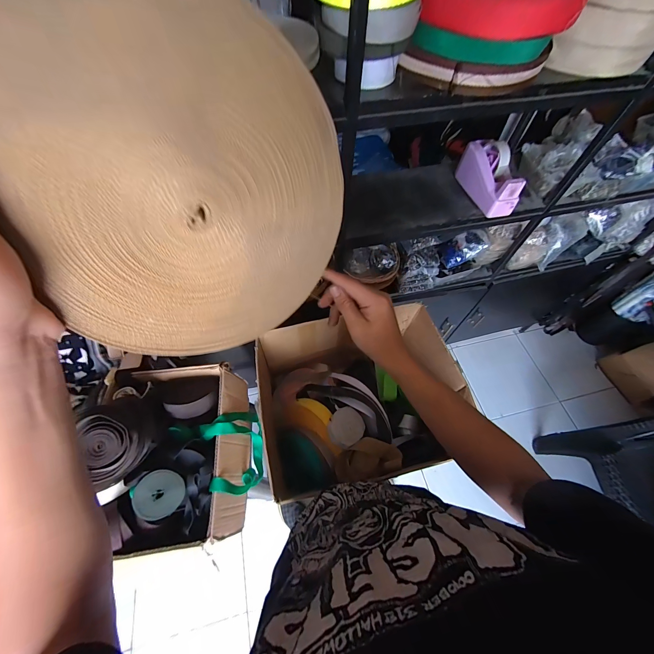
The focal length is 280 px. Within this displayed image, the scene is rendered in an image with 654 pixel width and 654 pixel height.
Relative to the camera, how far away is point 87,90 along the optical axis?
0.143m

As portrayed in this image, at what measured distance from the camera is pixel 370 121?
0.455 metres

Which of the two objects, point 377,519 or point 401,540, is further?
point 377,519

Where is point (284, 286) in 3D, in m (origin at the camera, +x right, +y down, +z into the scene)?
(-0.039, -0.036, 0.256)

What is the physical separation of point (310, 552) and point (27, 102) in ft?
1.339

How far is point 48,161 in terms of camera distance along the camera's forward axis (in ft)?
0.489

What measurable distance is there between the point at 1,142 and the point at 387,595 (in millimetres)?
348

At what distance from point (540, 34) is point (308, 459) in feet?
2.811

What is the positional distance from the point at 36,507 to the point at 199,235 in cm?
20.9

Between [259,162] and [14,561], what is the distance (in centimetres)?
30.8

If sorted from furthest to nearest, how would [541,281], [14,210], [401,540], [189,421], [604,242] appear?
[541,281], [604,242], [189,421], [401,540], [14,210]

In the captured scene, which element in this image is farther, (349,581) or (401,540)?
(401,540)

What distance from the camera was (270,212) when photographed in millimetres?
214

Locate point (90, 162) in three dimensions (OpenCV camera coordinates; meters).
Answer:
(-0.133, -0.092, 0.158)

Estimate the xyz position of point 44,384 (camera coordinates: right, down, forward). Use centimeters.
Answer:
(-17.8, 3.6, 17.7)

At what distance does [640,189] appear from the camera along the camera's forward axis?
0.793 metres

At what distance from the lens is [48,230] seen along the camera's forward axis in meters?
0.162

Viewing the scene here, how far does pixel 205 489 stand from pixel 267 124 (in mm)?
663

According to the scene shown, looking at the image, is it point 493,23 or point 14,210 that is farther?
point 493,23

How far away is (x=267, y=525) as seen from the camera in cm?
121.2

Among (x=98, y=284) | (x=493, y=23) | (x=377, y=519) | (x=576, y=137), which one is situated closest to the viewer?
(x=98, y=284)

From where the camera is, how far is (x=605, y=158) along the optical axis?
71.8 centimetres

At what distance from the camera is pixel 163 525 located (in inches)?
22.61
